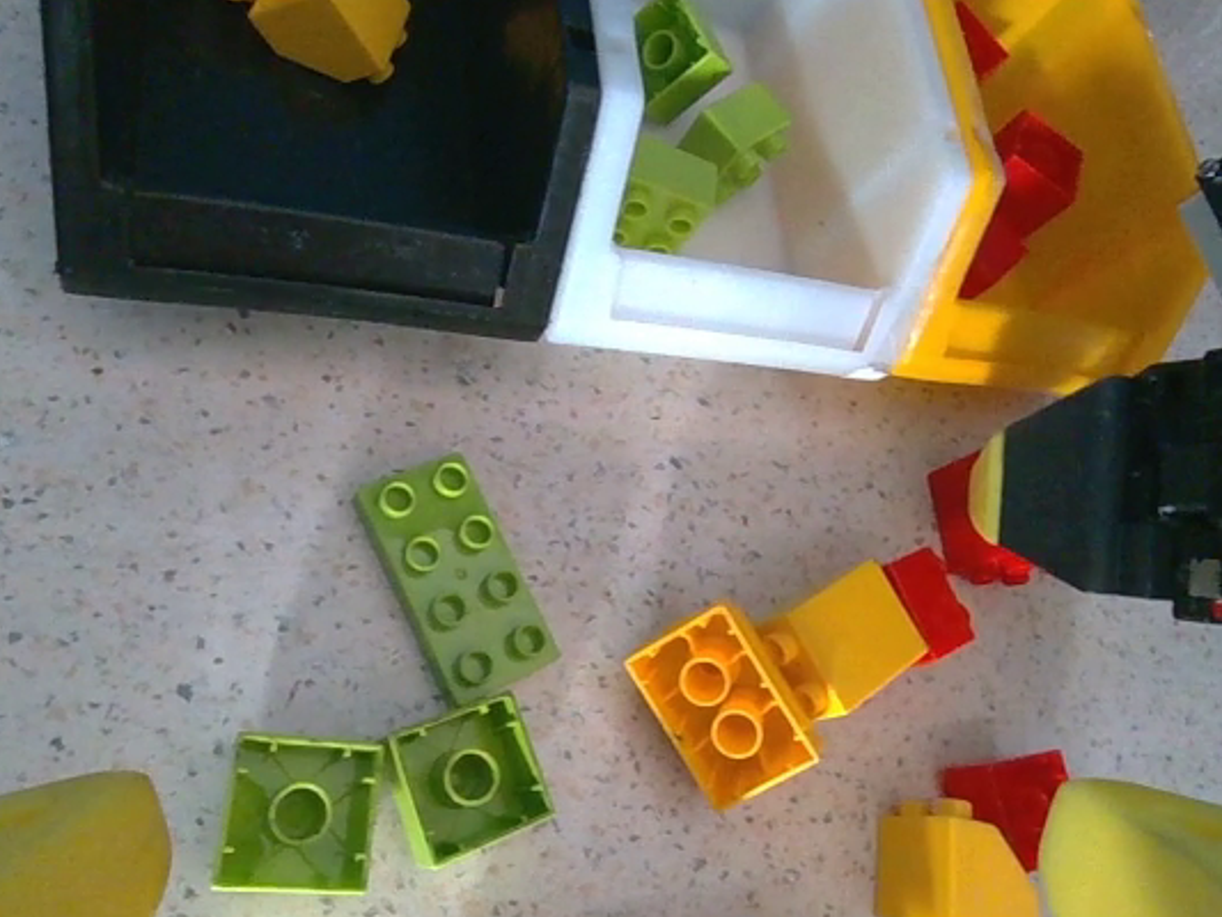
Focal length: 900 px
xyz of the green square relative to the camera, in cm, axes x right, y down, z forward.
-2.9, 6.8, 21.3
